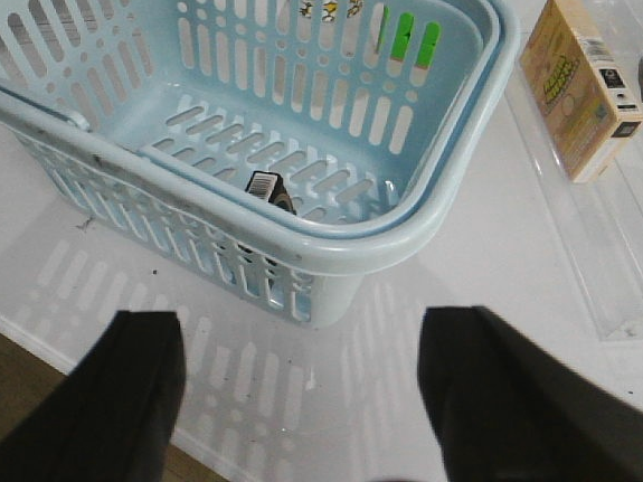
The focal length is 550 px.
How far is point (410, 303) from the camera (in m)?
0.425
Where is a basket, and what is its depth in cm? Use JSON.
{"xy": [426, 202], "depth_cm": 25.3}
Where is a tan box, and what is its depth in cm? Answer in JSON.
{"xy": [582, 85], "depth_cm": 46.2}
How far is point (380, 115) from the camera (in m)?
0.473
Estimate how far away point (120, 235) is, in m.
0.449
